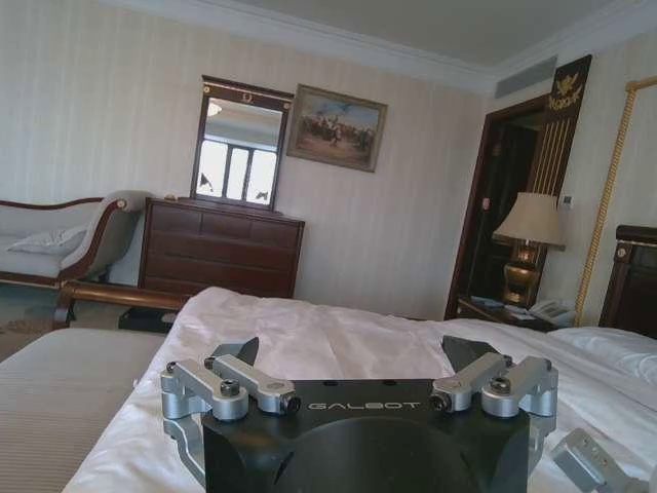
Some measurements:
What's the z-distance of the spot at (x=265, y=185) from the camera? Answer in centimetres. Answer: approximately 347.7 cm
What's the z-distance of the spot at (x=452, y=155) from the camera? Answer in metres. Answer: approximately 3.765 m
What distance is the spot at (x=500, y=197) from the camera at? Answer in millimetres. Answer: approximately 3659 mm
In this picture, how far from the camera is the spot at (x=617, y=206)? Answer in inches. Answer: approximately 89.0 in
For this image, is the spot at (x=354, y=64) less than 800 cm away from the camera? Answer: yes
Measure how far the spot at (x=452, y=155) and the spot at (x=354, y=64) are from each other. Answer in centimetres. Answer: approximately 120.9 cm
